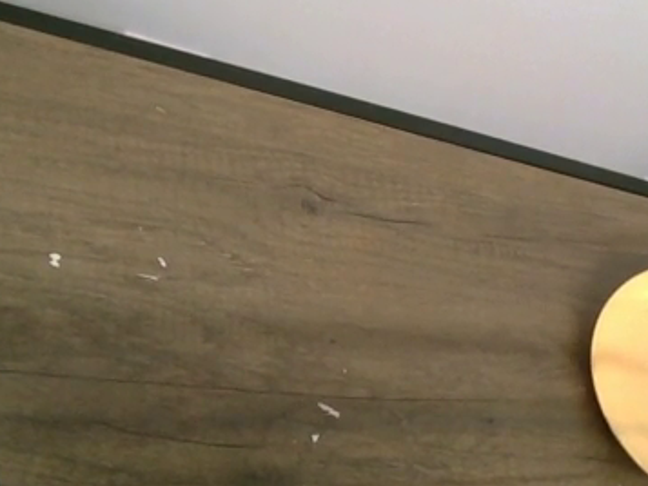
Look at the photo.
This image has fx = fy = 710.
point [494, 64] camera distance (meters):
0.580
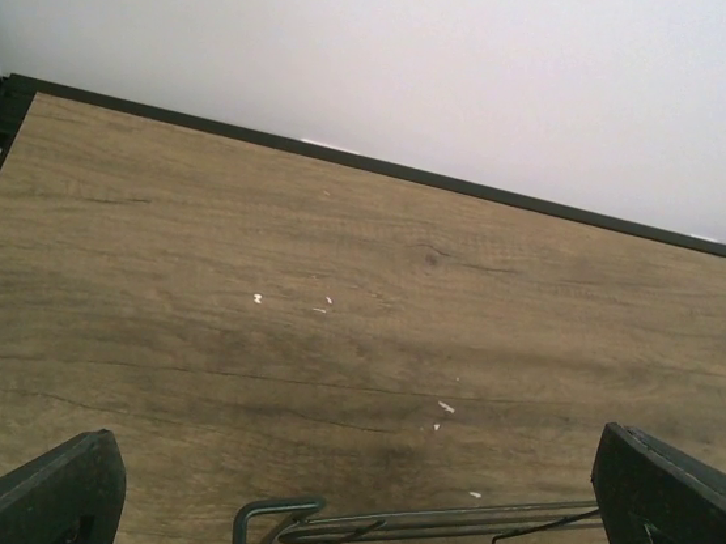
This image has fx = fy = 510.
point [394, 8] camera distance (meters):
0.414
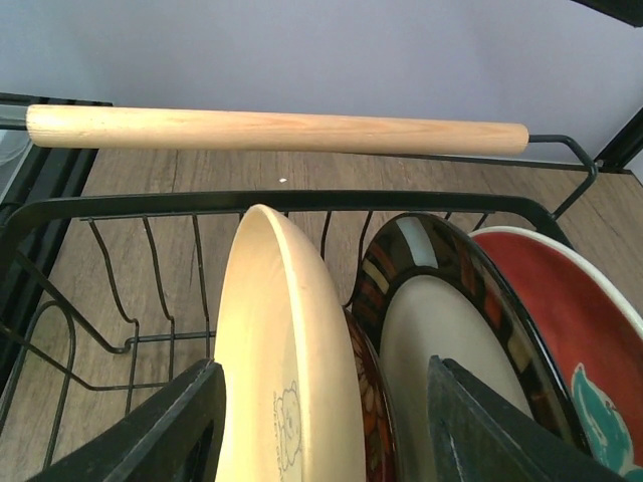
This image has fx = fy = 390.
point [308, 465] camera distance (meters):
0.086
